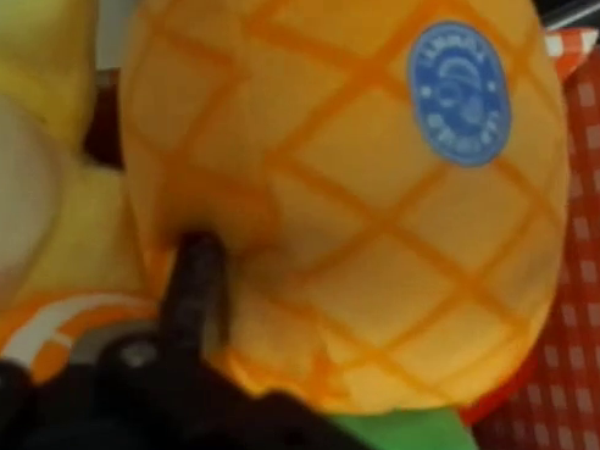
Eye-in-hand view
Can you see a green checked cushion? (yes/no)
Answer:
No
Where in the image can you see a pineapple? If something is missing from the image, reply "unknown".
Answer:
(344, 157)
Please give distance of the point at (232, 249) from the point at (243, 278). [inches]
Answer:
0.2 inches
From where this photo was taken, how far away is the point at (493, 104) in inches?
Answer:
6.2 inches
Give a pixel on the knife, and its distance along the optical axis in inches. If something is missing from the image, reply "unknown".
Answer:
unknown
